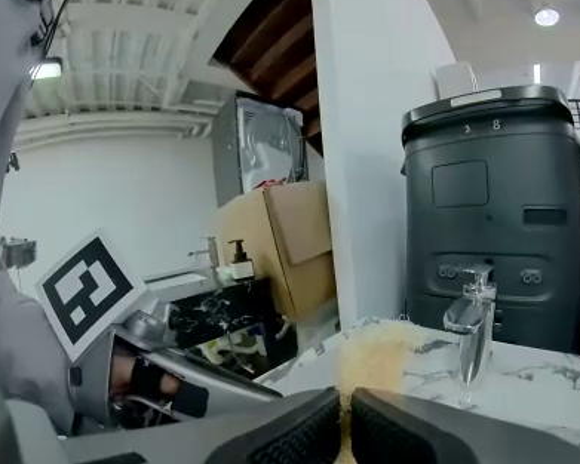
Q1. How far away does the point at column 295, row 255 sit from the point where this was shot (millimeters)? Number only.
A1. 750

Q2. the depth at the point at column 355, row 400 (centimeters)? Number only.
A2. 8.1

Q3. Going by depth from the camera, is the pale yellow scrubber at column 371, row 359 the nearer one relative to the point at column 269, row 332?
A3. yes

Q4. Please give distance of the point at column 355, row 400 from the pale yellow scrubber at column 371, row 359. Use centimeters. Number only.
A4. 2.3

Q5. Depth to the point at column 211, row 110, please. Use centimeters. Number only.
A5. 309.1

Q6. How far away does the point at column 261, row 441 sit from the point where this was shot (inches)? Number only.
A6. 2.0

